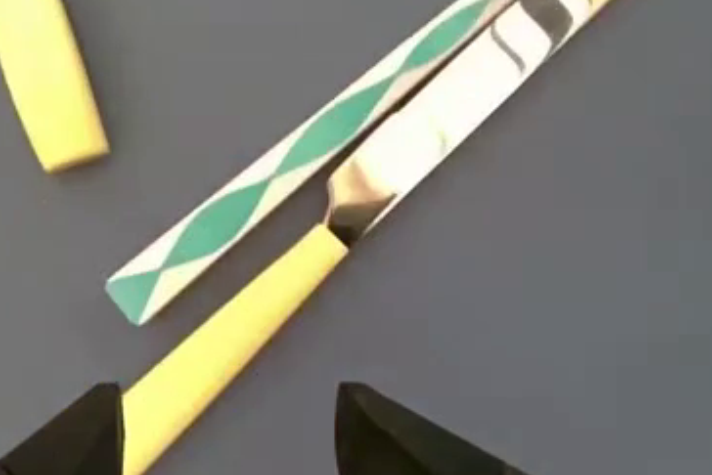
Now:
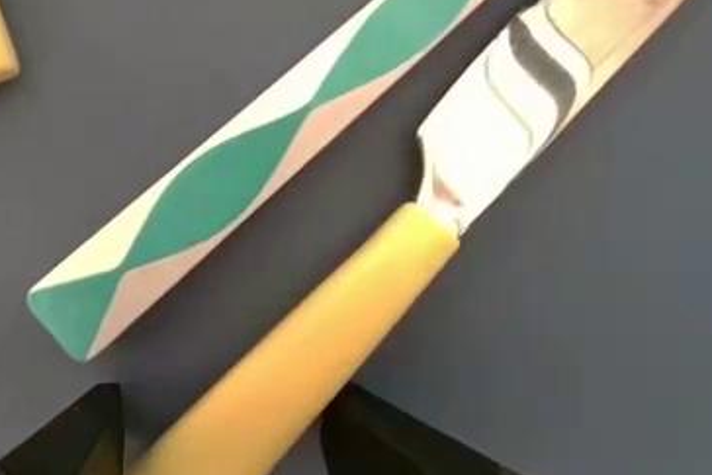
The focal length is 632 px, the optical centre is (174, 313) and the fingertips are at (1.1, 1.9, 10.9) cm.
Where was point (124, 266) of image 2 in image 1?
[163, 267]
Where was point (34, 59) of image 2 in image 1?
[117, 143]
